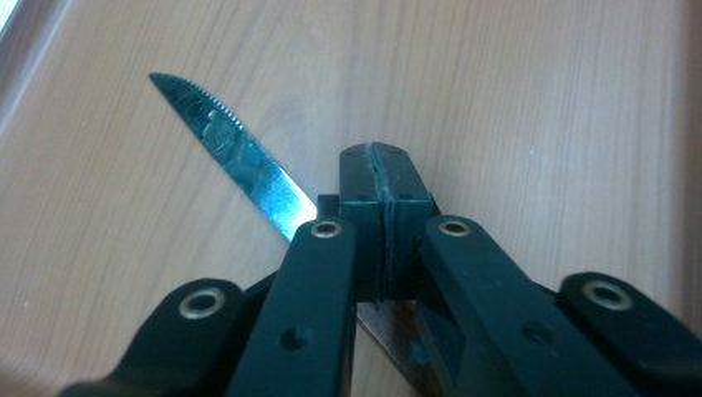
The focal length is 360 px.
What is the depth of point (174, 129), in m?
0.14
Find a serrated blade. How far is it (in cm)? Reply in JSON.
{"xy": [277, 194], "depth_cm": 11.7}
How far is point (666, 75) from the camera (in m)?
0.10
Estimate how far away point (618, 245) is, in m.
0.09
